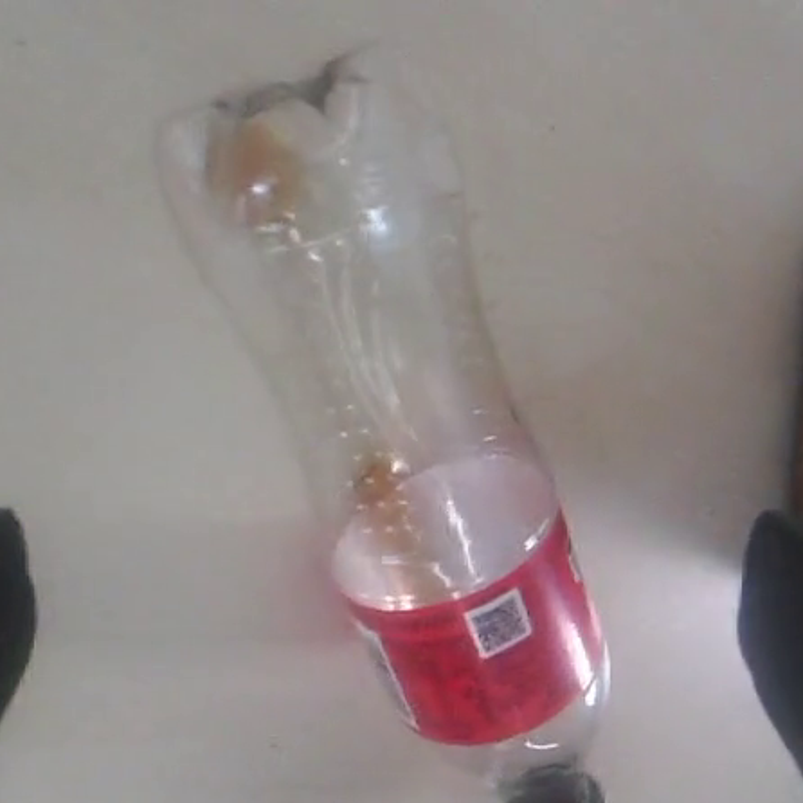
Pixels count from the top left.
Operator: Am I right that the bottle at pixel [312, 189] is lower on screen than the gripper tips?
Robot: no
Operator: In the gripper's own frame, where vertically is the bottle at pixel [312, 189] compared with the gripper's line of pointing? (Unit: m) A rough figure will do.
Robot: 0.04 meters up
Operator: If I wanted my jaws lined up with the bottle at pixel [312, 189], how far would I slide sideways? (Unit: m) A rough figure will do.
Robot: 0.03 meters to the left
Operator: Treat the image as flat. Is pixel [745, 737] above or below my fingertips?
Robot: below
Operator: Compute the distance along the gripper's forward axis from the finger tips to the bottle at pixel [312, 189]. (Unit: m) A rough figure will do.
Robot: 0.15 meters
